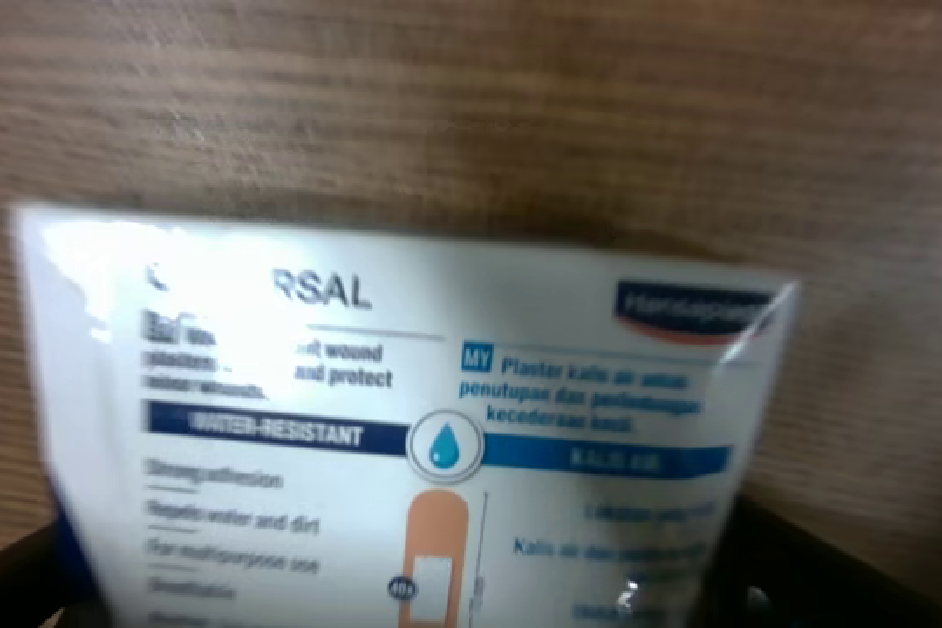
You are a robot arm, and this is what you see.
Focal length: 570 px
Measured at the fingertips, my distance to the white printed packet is 43mm.
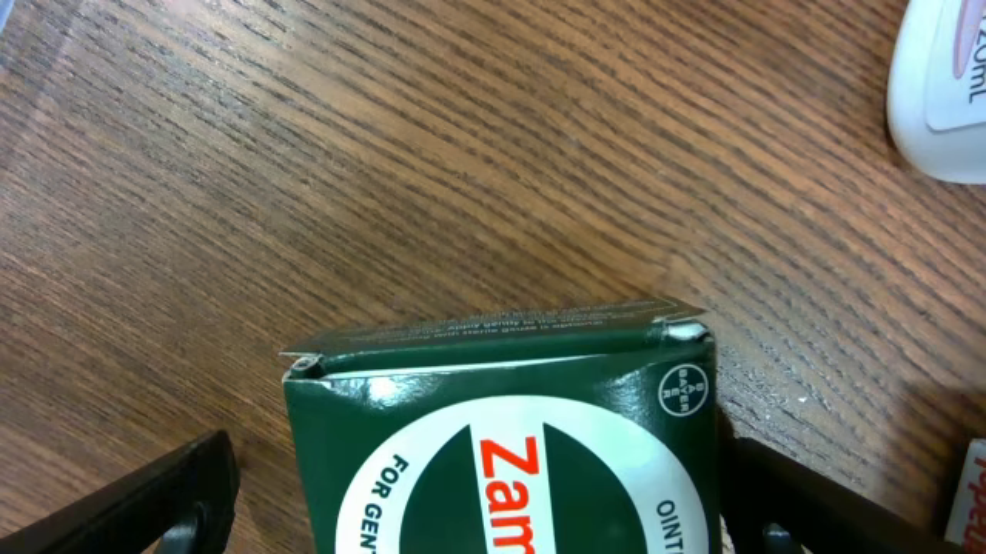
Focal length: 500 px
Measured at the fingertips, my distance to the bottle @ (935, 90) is 94mm.
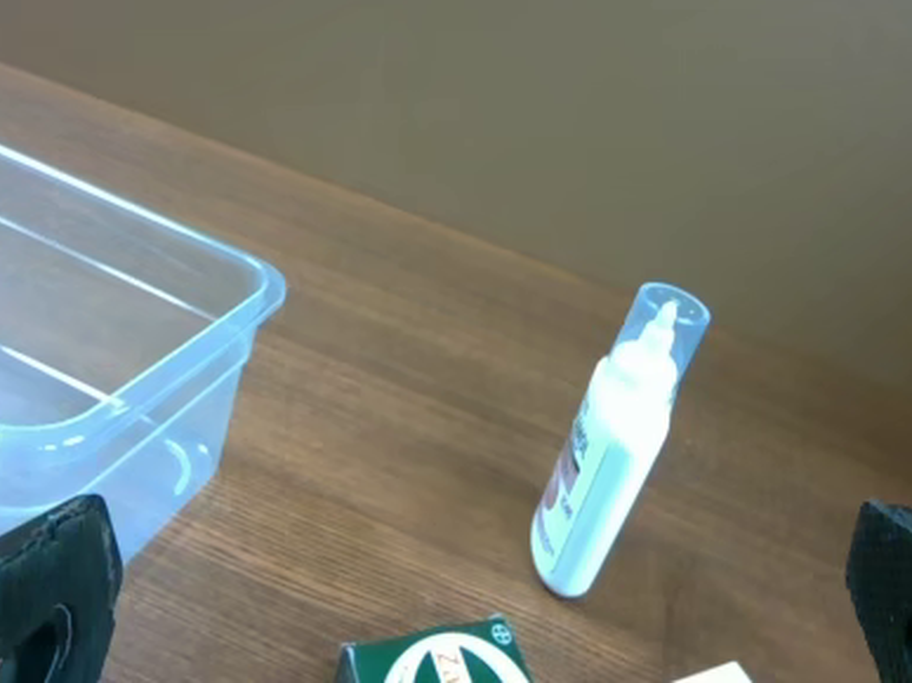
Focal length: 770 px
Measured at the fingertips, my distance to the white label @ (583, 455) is 226mm.
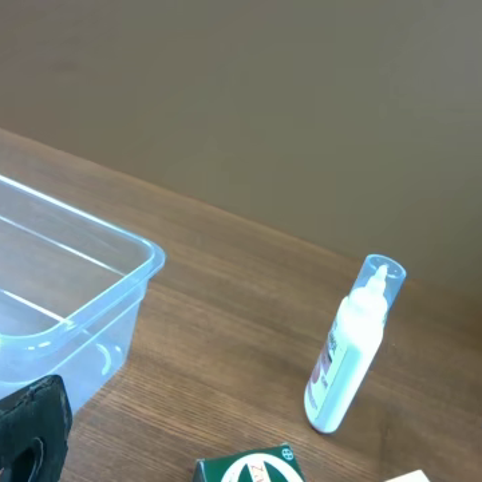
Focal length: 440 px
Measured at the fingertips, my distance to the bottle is 211mm.
